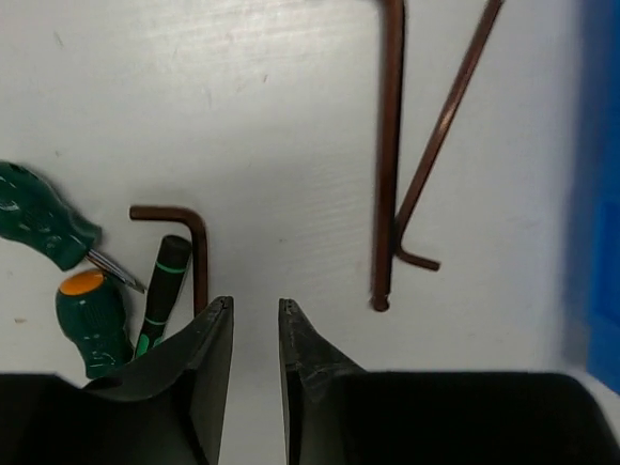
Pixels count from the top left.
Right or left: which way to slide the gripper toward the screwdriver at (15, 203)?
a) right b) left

b)

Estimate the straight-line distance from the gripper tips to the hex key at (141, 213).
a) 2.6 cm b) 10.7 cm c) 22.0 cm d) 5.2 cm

b)

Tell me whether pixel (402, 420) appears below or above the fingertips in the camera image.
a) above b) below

b)

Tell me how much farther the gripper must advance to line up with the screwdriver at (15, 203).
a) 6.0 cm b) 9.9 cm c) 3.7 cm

a)

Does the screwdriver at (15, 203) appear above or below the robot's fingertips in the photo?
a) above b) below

a)

